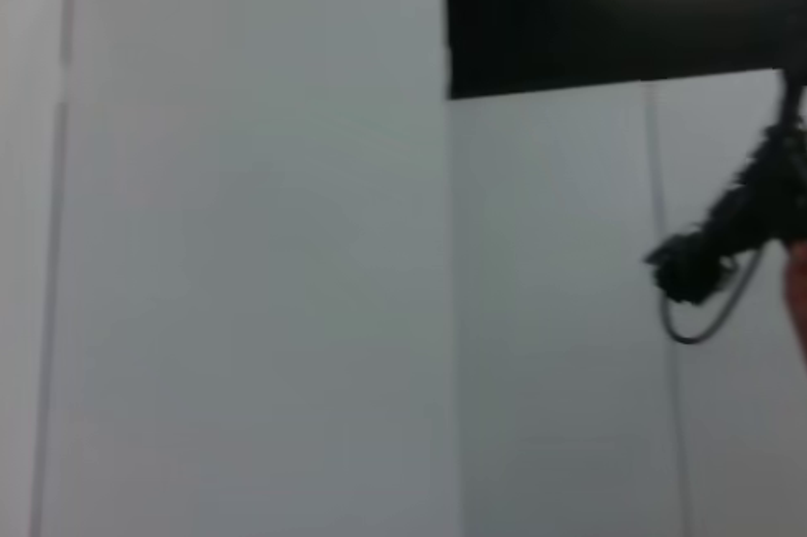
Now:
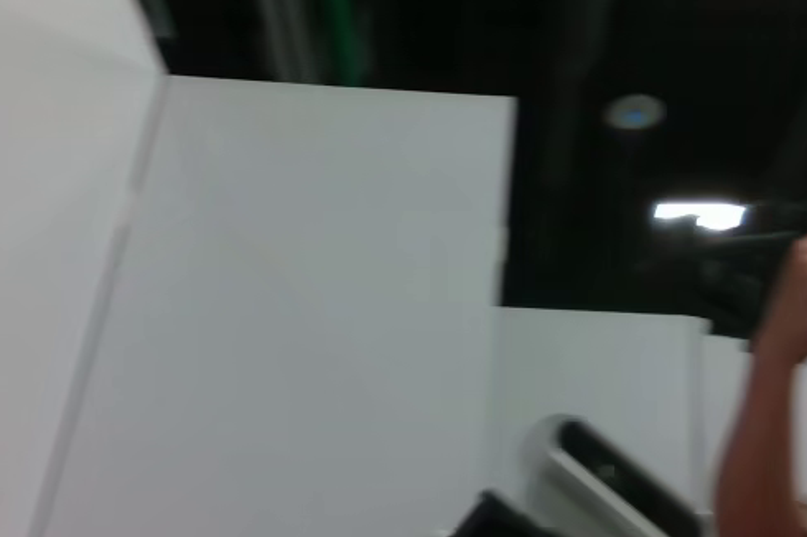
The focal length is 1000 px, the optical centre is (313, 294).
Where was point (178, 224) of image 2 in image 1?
[120, 95]
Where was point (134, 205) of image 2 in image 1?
[71, 80]
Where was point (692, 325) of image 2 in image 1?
[649, 87]
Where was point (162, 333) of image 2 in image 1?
[126, 211]
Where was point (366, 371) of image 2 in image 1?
[331, 218]
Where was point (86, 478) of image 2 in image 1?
[81, 364]
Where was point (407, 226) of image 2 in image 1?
[351, 61]
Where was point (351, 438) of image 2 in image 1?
[327, 287]
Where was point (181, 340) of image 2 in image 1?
[146, 215]
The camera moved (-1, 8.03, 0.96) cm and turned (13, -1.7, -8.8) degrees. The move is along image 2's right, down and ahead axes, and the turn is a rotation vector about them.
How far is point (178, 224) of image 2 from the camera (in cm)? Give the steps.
In image 1: (120, 95)
Lens distortion: small
With the camera's turn undone = (120, 95) rotated by (-13, 1.7, 8.8) degrees = (169, 300)
Shift in y = 300 - 224 = 76 px
Pixels from centre = 300 - 294 = 6 px
Depth = (focal length * move down - pixels from centre * move ahead) / shift = (1000 * 8.03 - 6 * 0.96) / 76 = (8030 - 5.76) / 76 = 8024.24 / 76 = 105.6 cm
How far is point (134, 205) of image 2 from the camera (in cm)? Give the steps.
In image 1: (71, 80)
Lens distortion: small
With the camera's turn undone = (71, 80) rotated by (-13, 1.7, 8.8) degrees = (125, 279)
Shift in y = 279 - 205 = 74 px
Pixels from centre = 279 - 294 = -15 px
Depth = (focal length * move down - pixels from centre * move ahead) / shift = (1000 * 8.03 - (-15) * 0.96) / 74 = (8030 - (-14.4)) / 74 = 8044.4 / 74 = 108.7 cm
